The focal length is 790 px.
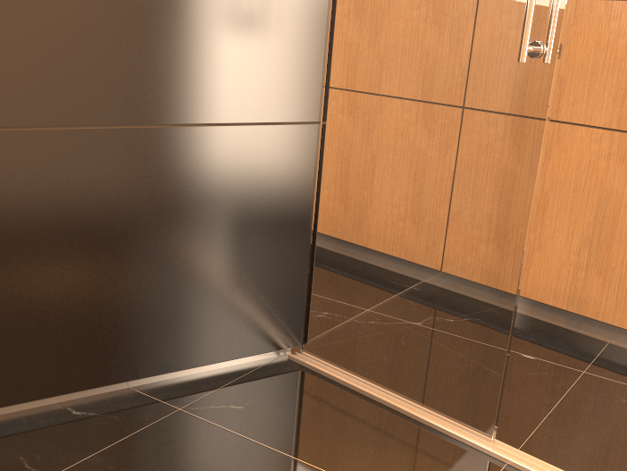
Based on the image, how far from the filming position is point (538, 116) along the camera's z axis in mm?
2318

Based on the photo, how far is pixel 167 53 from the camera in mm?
2485

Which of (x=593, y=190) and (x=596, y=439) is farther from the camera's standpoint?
(x=593, y=190)

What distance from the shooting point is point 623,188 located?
11.2 ft

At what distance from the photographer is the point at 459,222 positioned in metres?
2.55

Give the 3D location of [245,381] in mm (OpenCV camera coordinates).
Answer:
(-253, 539, 2903)

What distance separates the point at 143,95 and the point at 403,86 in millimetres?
839

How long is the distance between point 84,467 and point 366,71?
156 centimetres

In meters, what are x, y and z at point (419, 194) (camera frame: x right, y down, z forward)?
(0.35, -0.13, 2.64)

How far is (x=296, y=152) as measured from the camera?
2877 mm

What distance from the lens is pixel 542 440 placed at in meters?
2.66

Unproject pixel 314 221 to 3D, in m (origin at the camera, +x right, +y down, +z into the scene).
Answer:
(0.00, -0.05, 2.98)

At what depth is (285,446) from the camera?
8.13ft

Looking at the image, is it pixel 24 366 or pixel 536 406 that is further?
pixel 536 406

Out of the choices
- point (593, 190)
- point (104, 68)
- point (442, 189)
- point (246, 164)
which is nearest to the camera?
point (104, 68)

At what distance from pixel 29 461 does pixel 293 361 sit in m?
1.14

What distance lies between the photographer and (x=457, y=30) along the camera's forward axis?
246 centimetres

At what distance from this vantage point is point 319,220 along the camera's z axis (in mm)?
2968

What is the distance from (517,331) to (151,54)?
83.0 inches

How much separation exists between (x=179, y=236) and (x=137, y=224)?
16cm

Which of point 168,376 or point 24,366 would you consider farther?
point 168,376

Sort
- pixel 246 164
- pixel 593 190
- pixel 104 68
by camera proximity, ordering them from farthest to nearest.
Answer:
1. pixel 593 190
2. pixel 246 164
3. pixel 104 68

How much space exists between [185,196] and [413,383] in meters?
1.02
